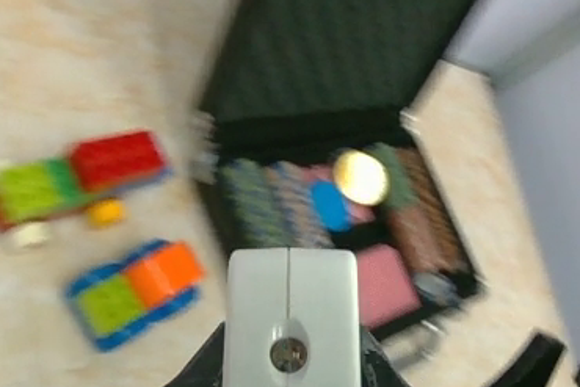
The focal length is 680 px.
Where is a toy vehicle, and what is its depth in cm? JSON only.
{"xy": [141, 289], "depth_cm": 47.4}
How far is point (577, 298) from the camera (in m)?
0.905
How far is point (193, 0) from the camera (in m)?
0.671
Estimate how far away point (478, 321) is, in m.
0.771
